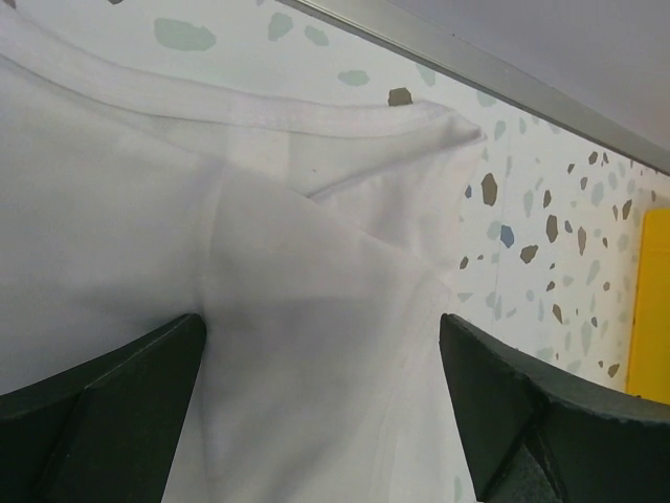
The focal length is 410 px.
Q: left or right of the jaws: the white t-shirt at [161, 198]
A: Left.
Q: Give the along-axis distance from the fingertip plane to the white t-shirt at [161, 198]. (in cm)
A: 3.1 centimetres.
